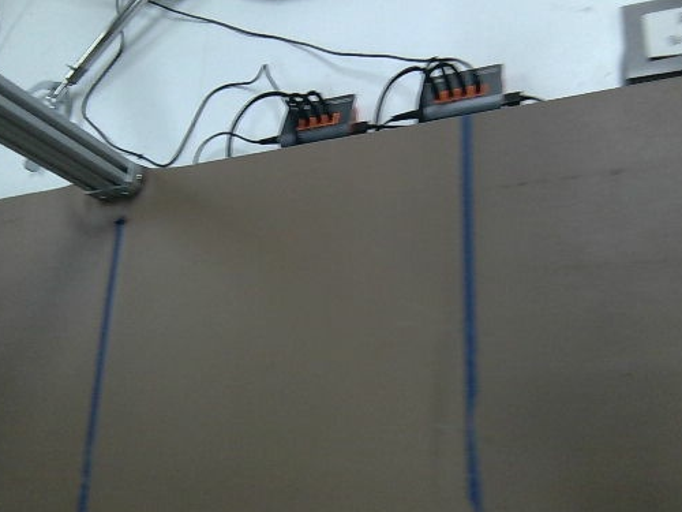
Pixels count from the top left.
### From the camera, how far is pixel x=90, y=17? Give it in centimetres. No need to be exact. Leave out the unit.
107

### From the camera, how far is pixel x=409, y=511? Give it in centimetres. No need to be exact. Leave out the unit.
49

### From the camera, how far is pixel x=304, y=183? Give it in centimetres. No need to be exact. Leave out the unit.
64

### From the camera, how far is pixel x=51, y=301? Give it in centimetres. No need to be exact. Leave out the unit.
73

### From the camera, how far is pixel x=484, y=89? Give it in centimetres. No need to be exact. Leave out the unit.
67

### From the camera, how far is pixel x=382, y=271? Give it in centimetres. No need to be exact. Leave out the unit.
57

